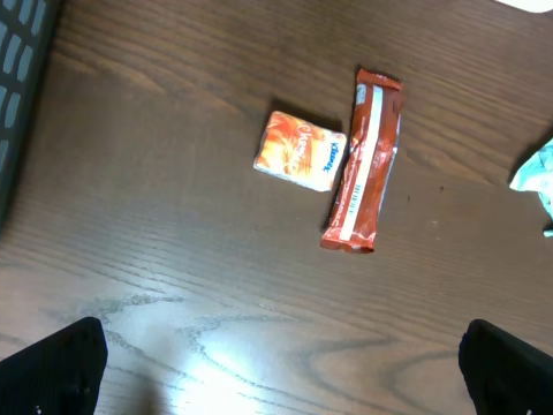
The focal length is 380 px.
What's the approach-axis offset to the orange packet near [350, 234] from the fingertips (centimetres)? Around 23 centimetres.
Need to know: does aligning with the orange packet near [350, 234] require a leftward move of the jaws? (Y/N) N.
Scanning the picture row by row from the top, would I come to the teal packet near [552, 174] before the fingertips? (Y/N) Y.
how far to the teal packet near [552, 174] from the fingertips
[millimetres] Around 407 millimetres.
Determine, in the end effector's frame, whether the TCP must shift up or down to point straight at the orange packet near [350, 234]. Down.
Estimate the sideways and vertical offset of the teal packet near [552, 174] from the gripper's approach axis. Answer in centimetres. Right by 28 centimetres and down by 6 centimetres.
